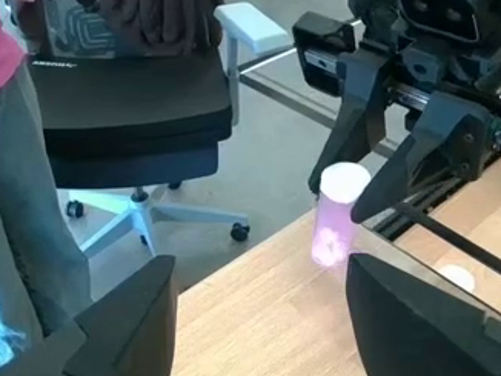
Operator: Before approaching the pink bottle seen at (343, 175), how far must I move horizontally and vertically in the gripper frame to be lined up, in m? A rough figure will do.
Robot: 0.05 metres to the right; 0.03 metres down
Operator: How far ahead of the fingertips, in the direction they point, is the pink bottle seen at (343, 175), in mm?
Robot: 155 millimetres
